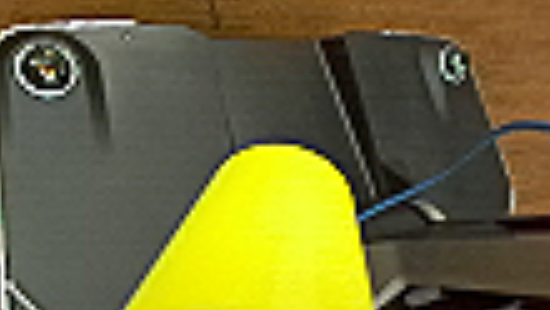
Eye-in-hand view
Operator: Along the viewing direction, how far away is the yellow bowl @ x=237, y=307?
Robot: Approximately 9.9 centimeters
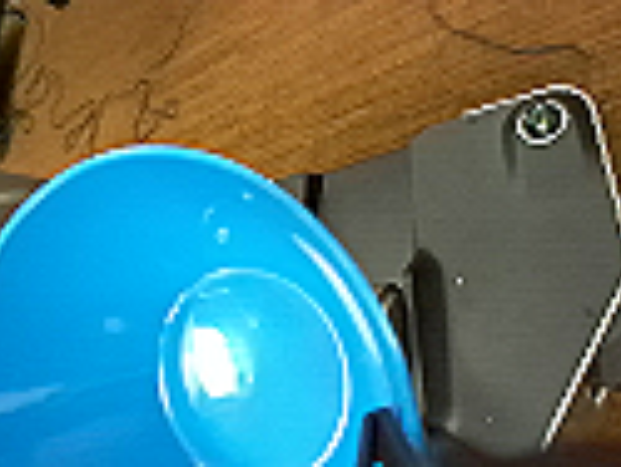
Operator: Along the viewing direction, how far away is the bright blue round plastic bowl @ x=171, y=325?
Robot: Approximately 20.5 centimeters
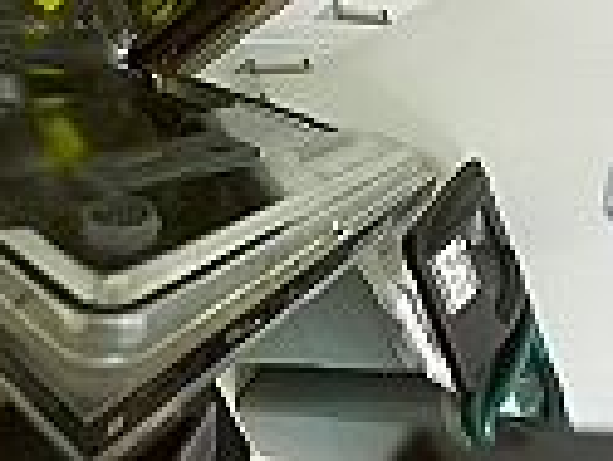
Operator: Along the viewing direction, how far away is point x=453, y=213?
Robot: Approximately 87.9 centimeters
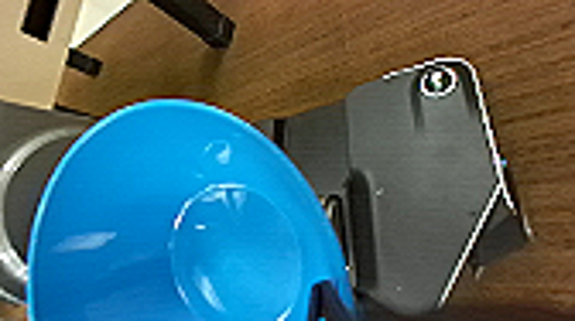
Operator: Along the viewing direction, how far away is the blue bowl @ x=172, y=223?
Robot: Approximately 20.4 centimeters
